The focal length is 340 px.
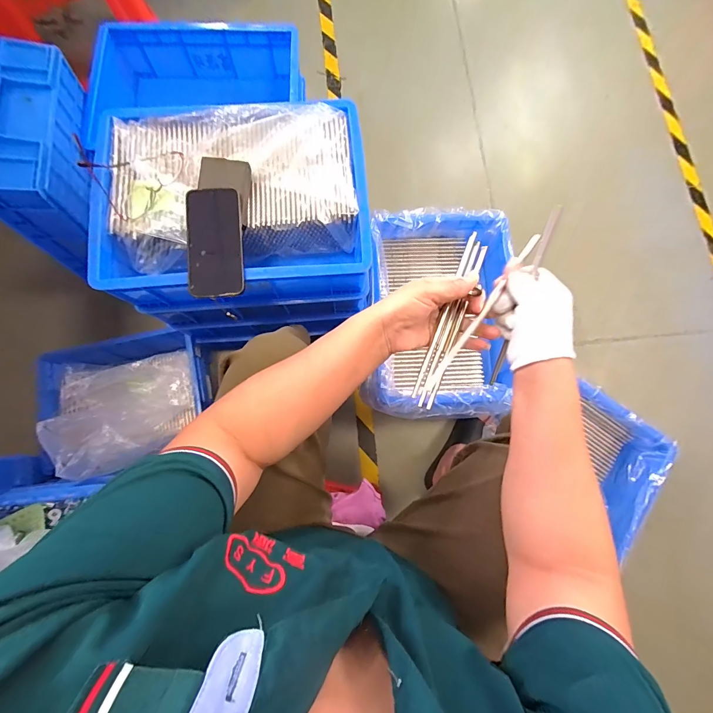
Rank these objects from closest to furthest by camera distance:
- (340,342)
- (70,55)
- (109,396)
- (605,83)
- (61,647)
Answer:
(61,647)
(340,342)
(109,396)
(605,83)
(70,55)

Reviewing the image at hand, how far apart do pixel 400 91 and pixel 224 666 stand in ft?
4.214

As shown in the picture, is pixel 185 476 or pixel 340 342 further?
pixel 340 342

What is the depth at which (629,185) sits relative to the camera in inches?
37.20

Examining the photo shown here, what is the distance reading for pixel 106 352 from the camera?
756 millimetres

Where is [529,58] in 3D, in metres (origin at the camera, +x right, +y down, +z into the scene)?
(0.563, -0.970, 1.103)

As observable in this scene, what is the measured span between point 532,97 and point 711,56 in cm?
93.9

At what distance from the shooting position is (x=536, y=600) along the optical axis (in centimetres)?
30.8

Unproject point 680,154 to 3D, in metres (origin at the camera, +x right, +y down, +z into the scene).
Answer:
(0.960, -0.597, 1.002)

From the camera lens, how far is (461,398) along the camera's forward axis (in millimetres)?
664

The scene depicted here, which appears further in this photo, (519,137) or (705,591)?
(519,137)

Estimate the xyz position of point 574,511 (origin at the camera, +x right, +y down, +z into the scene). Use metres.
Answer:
(0.201, 0.142, 0.312)

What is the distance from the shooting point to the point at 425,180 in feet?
3.174

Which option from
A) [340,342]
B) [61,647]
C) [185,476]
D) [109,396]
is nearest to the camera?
[61,647]

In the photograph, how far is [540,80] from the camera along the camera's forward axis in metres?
1.070

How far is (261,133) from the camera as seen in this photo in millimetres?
552

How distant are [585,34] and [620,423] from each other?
120.0cm

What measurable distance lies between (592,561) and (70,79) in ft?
3.558

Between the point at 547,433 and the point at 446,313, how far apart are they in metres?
0.165

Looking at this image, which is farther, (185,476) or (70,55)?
(70,55)

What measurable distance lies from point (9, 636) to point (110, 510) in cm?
8.9

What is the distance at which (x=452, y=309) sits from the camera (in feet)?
1.326

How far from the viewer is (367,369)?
1.228 feet
